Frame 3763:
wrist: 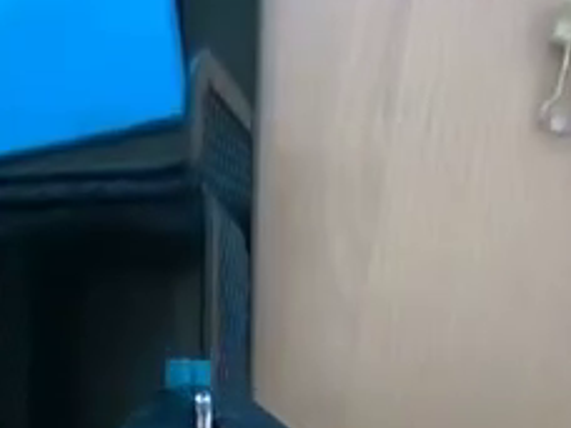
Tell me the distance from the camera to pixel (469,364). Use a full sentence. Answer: As far as I can tell, pixel (469,364) is 162 millimetres from the camera.
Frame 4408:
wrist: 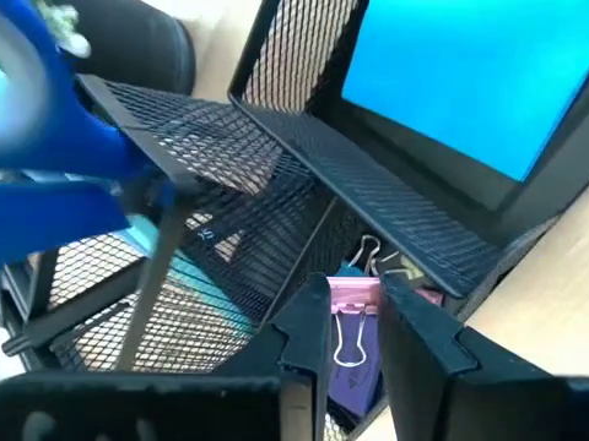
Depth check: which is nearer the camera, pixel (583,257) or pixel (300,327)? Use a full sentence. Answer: The nearer to the camera, of pixel (583,257) and pixel (300,327), is pixel (300,327).
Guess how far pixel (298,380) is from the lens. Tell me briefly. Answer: The range from the camera to pixel (298,380) is 54 millimetres.
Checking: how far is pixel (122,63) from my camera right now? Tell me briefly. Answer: The z-distance from the camera to pixel (122,63) is 190 millimetres.
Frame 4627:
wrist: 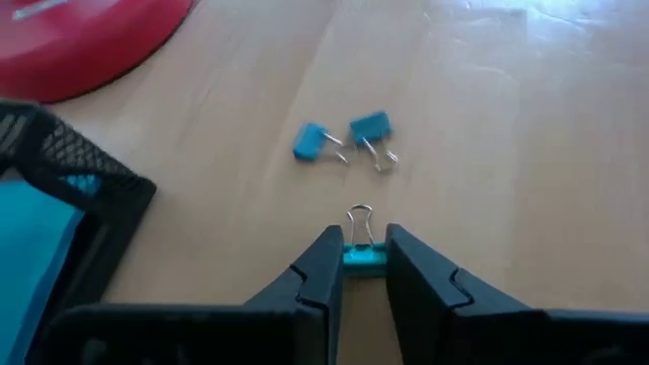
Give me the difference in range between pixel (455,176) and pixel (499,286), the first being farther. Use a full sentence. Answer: Subtracting the depth of pixel (499,286) from that of pixel (455,176) gives 20 millimetres.
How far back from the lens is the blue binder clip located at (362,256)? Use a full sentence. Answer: In camera coordinates, the blue binder clip located at (362,256) has a depth of 102 millimetres.
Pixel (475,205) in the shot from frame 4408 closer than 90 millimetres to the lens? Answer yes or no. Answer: no
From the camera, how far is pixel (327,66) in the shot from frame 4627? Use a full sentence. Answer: From where the picture was taken, pixel (327,66) in the shot from frame 4627 is about 158 millimetres away.
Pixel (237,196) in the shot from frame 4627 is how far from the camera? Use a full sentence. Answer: The camera is separated from pixel (237,196) in the shot from frame 4627 by 130 millimetres.
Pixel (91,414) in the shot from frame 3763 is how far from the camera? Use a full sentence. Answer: The estimated depth of pixel (91,414) in the shot from frame 3763 from the camera is 169 millimetres.
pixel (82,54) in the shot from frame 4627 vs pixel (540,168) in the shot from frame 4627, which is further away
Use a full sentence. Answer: Of pixel (82,54) in the shot from frame 4627 and pixel (540,168) in the shot from frame 4627, the camera is farther from pixel (82,54) in the shot from frame 4627.
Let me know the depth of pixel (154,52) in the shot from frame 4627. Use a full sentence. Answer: The distance between the lens and pixel (154,52) in the shot from frame 4627 is 189 millimetres.
